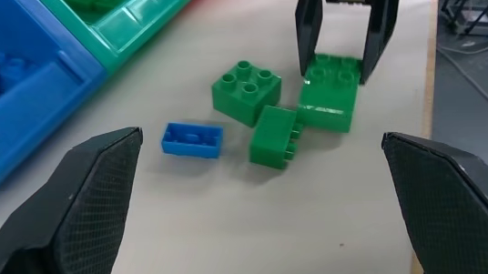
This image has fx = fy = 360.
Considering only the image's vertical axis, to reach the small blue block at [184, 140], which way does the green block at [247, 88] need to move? down
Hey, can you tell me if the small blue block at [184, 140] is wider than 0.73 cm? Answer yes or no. yes
